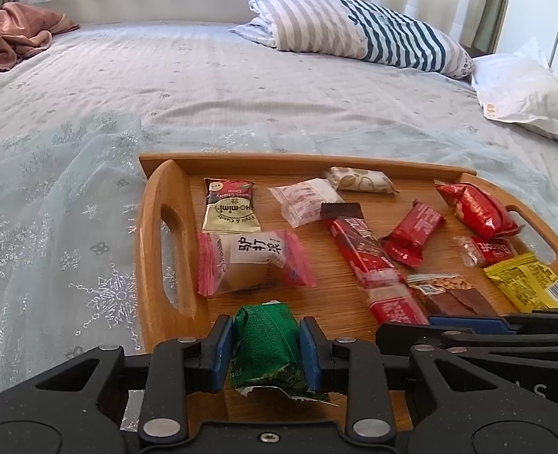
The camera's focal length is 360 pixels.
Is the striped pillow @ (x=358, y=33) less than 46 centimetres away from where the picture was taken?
no

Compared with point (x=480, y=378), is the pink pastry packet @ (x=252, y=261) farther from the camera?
yes

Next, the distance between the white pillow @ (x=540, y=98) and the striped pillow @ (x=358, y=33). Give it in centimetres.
59.4 centimetres

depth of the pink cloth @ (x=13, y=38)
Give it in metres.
0.608 metres

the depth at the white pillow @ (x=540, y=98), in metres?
0.753 metres

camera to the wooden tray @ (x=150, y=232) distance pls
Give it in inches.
7.1 inches

